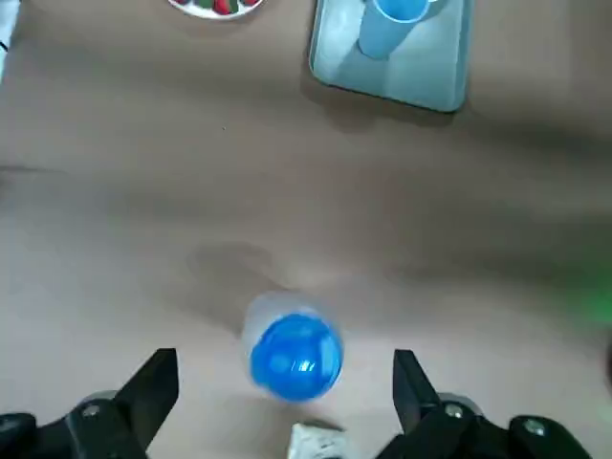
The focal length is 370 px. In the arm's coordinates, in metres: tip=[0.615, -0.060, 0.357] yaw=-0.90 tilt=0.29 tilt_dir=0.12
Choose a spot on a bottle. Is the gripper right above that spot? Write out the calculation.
Bottle: at (292, 344)
Going straight down, the gripper lands at: (274, 323)
Gap right in the image ≈ 0.012 m
Gap up in the image ≈ -0.015 m
Image right, in the arm's axes = (cos(yaw), sin(yaw)) = (cos(-0.90), sin(-0.90)) = (0.622, -0.783)
Image up, in the arm's axes = (-sin(yaw), cos(yaw)) = (0.783, 0.622)
Move = gap right × image right + gap up × image up = 0.012 × (0.622, -0.783) + (-0.015) × (0.783, 0.622) = (-0.004, -0.019) m
Target = tip + move = (0.615, -0.060) + (-0.004, -0.019) = (0.611, -0.079) m
Length of the move = √((-0.004)² + (-0.019)²) = 0.019 m
Lined up (within 0.02 m)? 0.019 < 0.02, so yes
